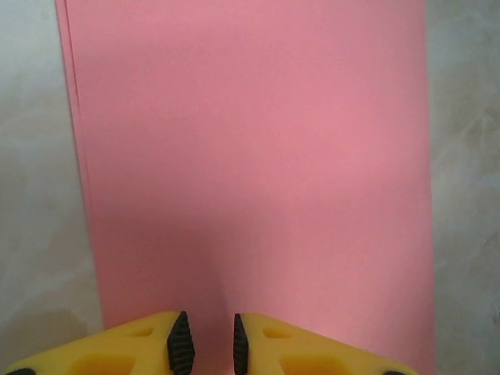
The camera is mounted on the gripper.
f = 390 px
Tell me how far the end effector's fingertips are from the thin salmon-pink paper sheet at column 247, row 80.

6.2 centimeters

